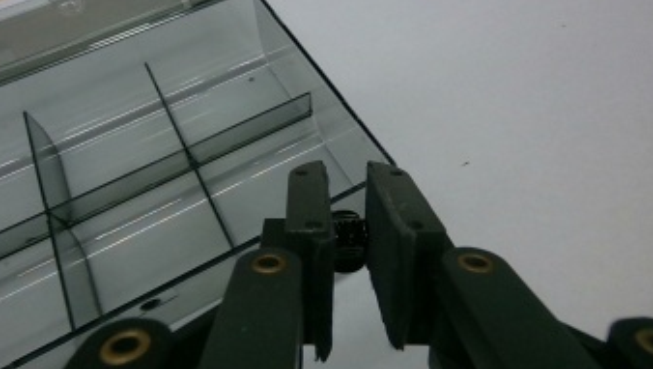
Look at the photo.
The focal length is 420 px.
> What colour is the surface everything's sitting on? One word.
White
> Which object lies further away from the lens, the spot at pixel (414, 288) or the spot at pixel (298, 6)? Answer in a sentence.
In this photo, of the spot at pixel (414, 288) and the spot at pixel (298, 6), the more distant one is the spot at pixel (298, 6).
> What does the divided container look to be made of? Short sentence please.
It seems to be made of clear plastic.
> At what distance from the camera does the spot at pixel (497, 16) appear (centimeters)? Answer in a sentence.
Measured from the camera, the spot at pixel (497, 16) is 25.1 cm away.
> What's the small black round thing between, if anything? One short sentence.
It's between the two gripper jaws.
